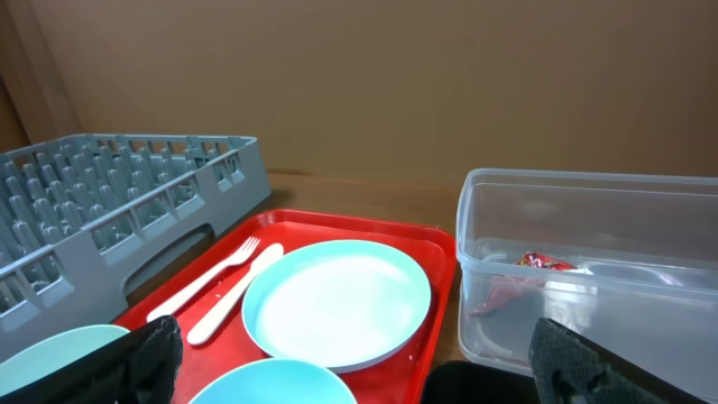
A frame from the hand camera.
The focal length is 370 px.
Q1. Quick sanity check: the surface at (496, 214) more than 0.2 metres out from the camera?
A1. yes

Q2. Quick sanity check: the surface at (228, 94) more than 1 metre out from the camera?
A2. no

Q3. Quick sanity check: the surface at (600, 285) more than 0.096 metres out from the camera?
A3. yes

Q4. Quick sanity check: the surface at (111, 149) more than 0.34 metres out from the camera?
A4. yes

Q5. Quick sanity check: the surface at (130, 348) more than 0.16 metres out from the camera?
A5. no

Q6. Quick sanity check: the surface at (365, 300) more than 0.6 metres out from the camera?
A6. no

